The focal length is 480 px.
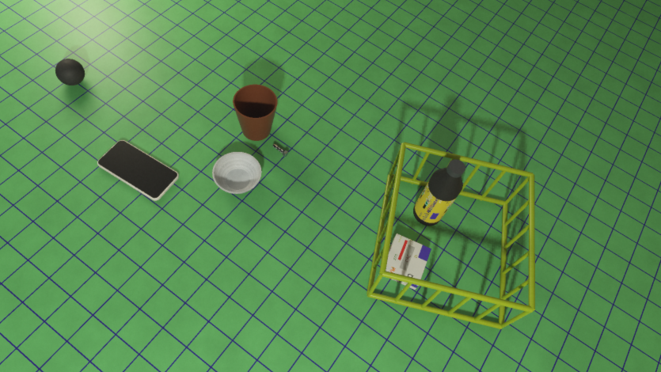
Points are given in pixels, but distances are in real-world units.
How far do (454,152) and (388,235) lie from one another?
0.36 m

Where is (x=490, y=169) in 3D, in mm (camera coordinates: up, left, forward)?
(36, -356, 1072)

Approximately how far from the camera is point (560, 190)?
1066 millimetres

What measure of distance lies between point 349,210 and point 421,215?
0.14m

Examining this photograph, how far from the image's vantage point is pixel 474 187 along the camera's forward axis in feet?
3.42

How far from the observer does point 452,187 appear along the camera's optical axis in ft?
2.83

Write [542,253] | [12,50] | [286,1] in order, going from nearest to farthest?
[542,253] < [12,50] < [286,1]

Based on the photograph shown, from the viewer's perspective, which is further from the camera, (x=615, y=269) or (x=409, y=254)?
(x=615, y=269)

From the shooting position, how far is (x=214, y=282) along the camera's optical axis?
87.9 cm

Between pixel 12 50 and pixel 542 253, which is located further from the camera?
pixel 12 50

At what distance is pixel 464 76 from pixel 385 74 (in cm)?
20.3

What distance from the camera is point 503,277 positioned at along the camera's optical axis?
3.068 feet

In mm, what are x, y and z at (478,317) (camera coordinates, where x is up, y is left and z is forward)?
(-239, -268, 870)

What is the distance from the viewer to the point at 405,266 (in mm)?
908

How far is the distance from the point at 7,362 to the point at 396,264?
678 mm

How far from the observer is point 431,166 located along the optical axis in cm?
105.9

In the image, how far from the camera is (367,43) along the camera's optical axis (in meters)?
1.22
